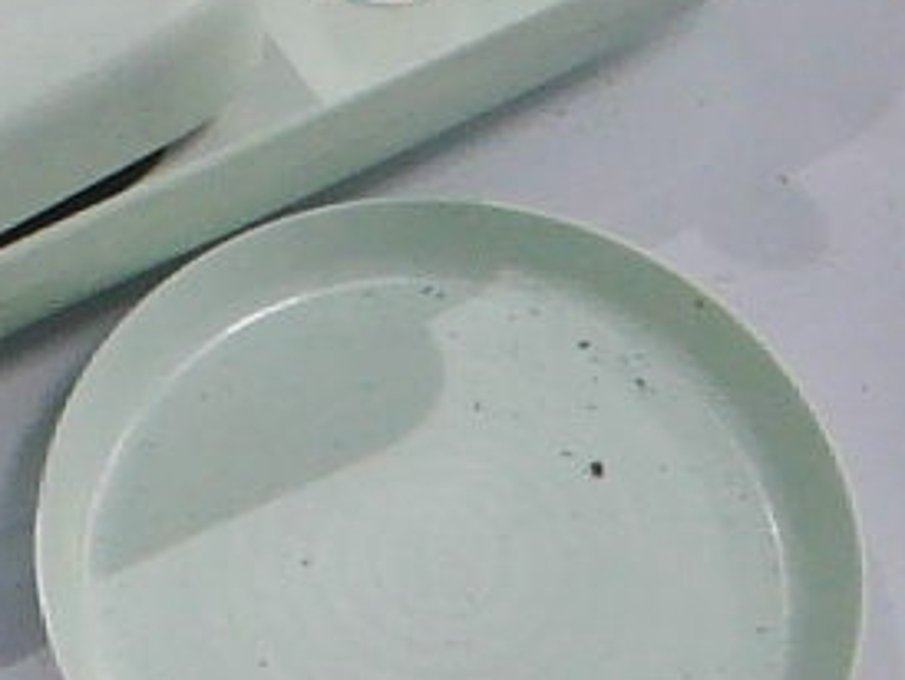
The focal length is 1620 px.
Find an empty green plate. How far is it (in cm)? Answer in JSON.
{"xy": [454, 539], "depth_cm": 38.0}
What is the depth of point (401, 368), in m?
0.402
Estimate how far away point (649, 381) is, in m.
0.401
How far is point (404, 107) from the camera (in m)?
0.387
